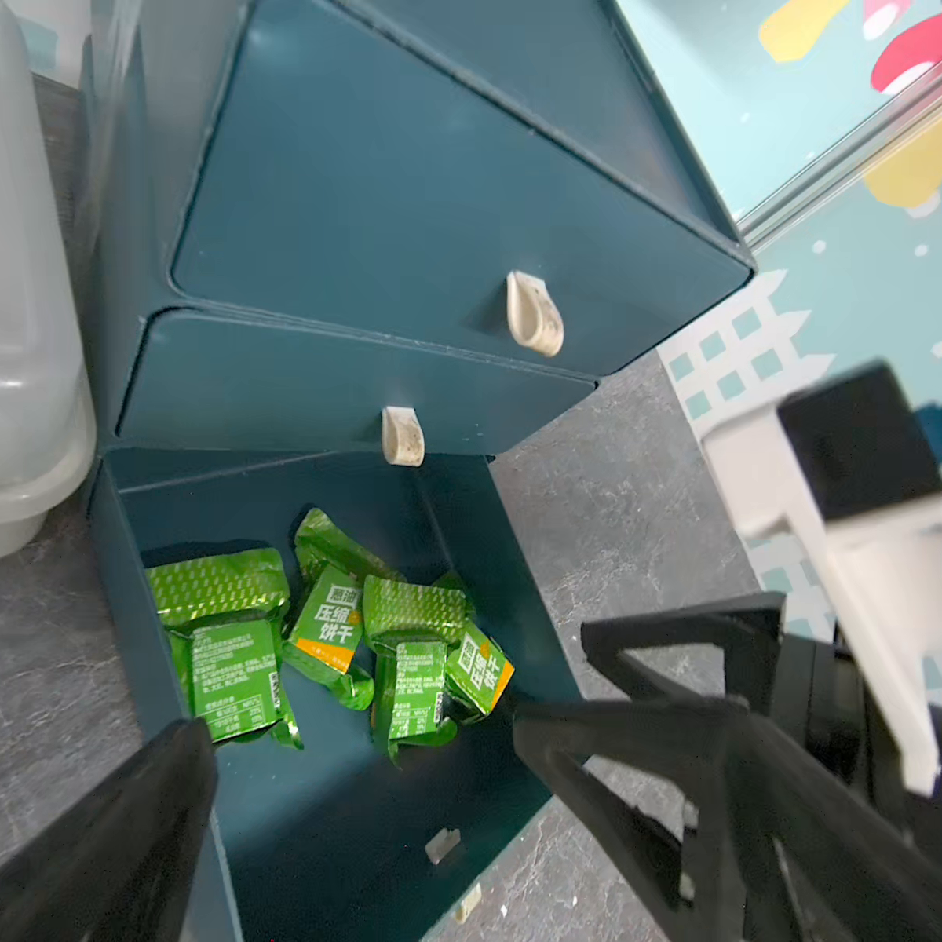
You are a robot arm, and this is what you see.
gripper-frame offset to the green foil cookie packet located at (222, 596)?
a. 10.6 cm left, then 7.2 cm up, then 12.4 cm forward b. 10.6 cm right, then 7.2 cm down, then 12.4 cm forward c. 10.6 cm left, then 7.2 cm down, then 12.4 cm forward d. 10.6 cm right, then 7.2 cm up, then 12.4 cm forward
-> c. 10.6 cm left, then 7.2 cm down, then 12.4 cm forward
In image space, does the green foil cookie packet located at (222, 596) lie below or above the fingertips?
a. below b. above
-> b. above
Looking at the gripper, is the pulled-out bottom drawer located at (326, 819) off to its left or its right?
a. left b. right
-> a. left
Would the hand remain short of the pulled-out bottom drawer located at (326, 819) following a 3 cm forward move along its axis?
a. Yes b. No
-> a. Yes
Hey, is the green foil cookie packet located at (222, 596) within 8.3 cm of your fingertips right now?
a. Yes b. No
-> b. No
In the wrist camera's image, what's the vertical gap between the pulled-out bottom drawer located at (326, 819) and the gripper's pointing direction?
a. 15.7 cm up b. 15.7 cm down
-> b. 15.7 cm down
